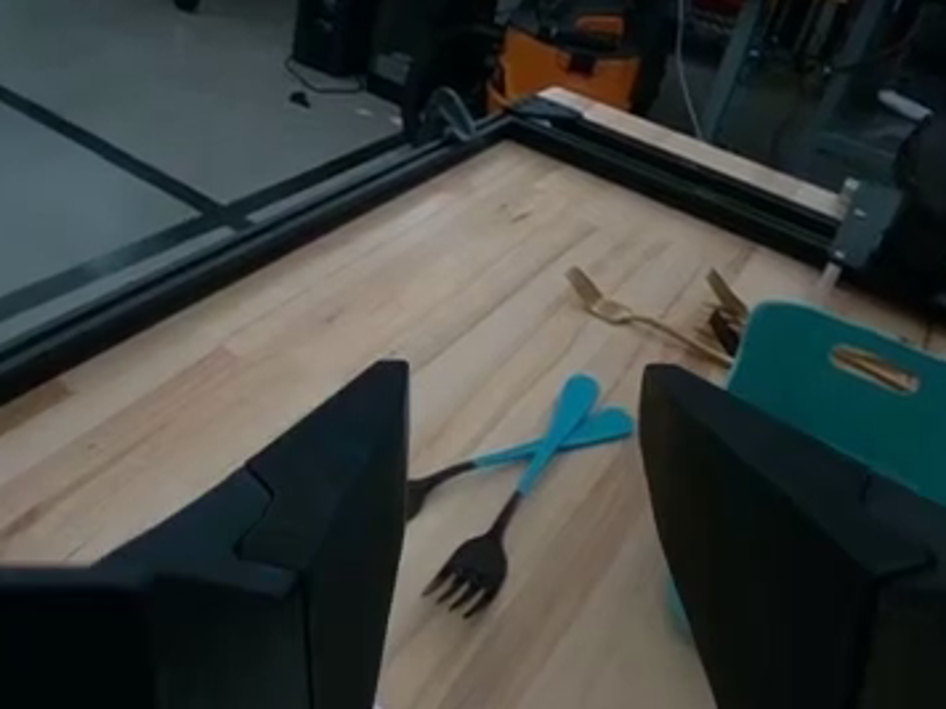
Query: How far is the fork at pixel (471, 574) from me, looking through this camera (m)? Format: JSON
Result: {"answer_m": 0.380}
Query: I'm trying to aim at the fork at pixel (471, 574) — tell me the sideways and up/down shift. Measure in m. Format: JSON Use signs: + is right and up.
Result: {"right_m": -0.005, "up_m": -0.205}
